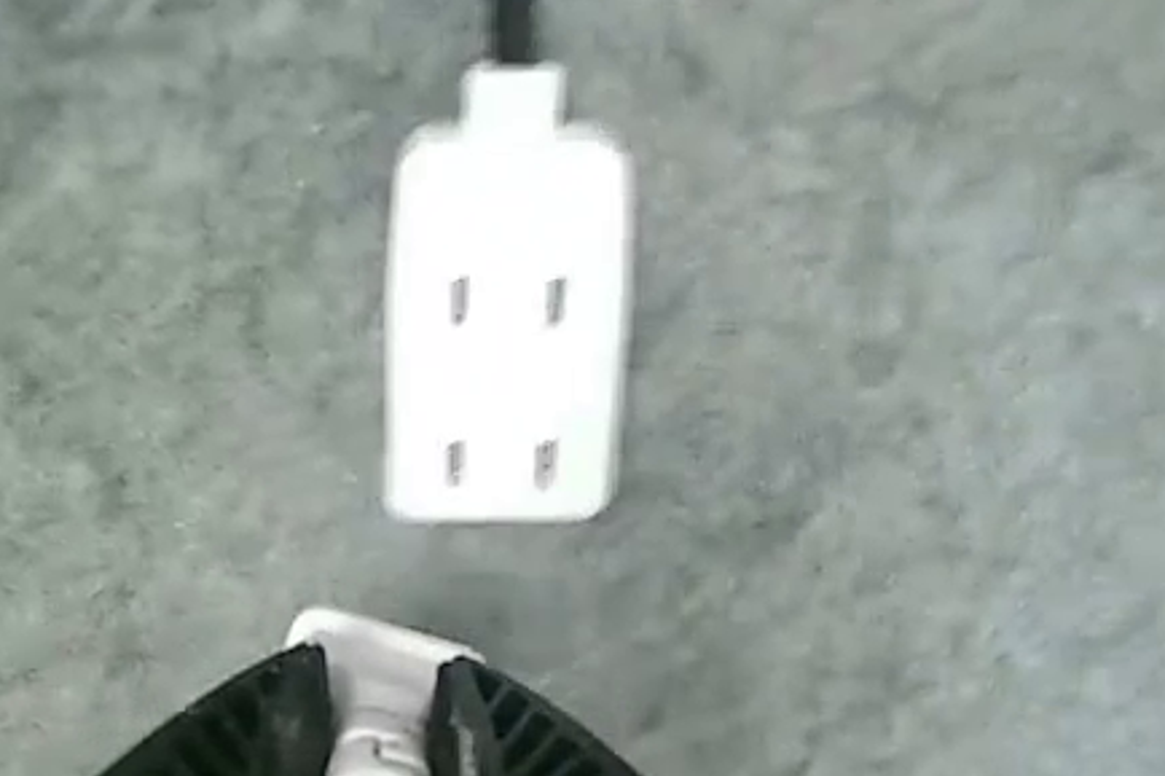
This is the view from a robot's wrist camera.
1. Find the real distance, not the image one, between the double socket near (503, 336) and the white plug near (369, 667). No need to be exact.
4 cm.
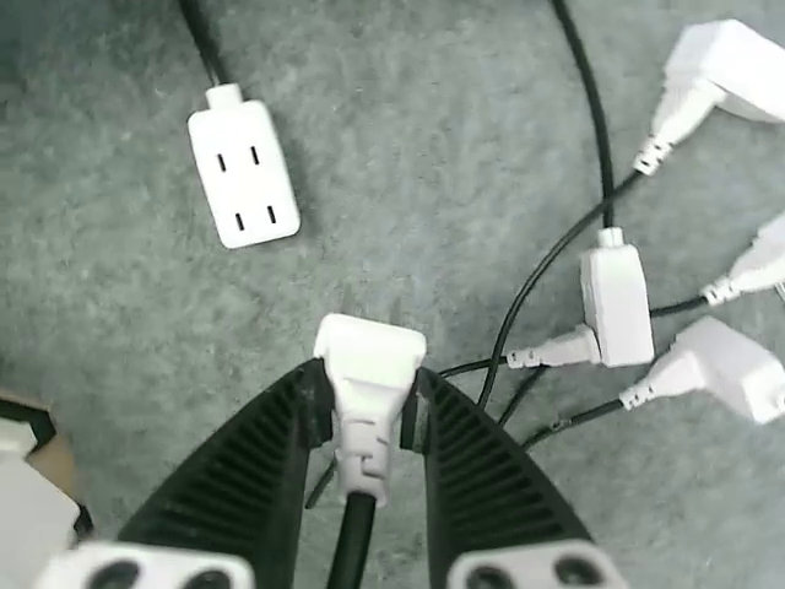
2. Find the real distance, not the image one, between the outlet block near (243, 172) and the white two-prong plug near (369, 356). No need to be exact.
11 cm.
